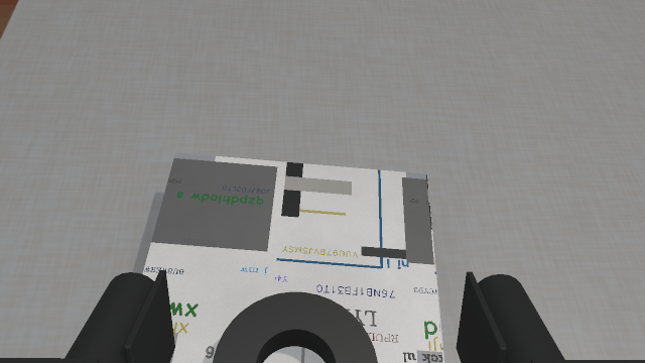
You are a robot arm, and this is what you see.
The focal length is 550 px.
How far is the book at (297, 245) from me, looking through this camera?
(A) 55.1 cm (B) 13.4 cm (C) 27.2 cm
C
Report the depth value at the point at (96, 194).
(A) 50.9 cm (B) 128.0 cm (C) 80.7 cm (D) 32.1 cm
D
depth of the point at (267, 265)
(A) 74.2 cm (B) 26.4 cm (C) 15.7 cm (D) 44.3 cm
B
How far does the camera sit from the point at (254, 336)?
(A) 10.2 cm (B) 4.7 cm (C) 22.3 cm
C
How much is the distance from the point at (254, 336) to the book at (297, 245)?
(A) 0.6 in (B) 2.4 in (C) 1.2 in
B
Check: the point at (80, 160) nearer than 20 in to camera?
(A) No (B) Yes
B
